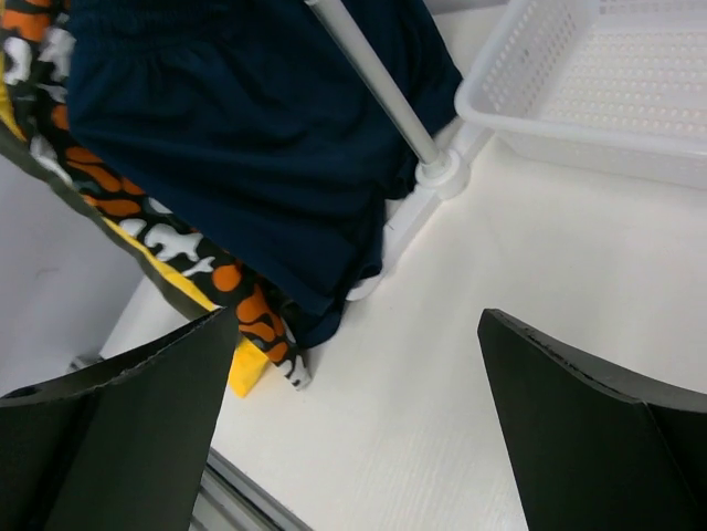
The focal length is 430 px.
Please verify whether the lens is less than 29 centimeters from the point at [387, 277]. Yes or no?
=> no
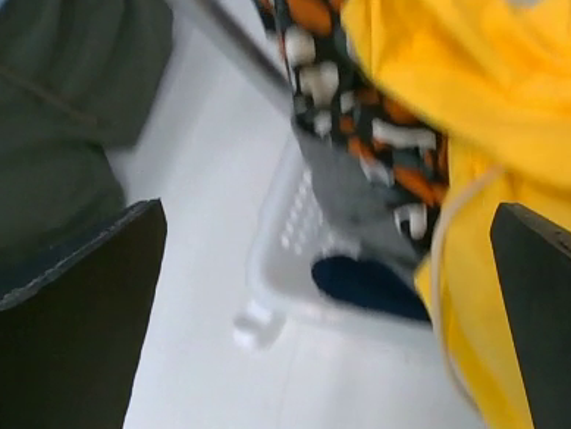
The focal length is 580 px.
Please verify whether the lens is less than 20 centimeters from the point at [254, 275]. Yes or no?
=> no
